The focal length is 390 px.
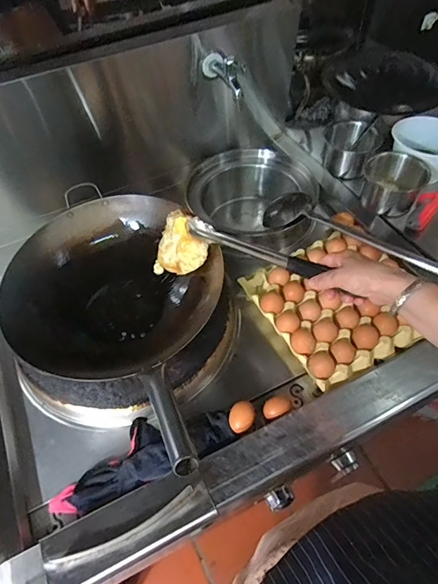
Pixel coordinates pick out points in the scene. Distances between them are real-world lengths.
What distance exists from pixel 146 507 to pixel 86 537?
8.6 cm

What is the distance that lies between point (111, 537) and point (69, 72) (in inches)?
41.82

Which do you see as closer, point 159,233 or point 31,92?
point 159,233

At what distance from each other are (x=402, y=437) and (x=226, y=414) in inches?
46.11

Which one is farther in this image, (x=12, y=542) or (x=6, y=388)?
(x=6, y=388)

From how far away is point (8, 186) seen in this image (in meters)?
1.051

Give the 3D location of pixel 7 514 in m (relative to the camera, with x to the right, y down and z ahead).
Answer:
(-0.310, 0.325, 0.563)

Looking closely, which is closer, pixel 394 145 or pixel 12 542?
pixel 12 542

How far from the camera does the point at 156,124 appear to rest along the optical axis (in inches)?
42.05

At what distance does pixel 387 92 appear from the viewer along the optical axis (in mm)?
971

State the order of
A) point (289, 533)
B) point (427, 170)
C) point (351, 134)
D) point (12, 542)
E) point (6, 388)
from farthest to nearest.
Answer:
point (351, 134) → point (427, 170) → point (6, 388) → point (12, 542) → point (289, 533)

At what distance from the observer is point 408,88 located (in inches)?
37.70

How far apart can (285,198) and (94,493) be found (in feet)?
2.293

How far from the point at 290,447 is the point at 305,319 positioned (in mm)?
238

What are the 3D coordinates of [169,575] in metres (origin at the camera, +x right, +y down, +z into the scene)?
(-0.148, 0.835, 1.146)

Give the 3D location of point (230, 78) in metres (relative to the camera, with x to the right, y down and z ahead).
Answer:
(0.022, -0.431, 0.795)

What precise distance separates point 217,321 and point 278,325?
11.7cm

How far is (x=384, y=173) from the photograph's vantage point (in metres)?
0.886

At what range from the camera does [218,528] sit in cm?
117.5

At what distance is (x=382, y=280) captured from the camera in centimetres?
47.0

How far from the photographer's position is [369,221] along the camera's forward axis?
90.5 centimetres

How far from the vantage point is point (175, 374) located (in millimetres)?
638

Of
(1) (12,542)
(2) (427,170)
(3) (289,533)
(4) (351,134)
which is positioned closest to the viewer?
(3) (289,533)
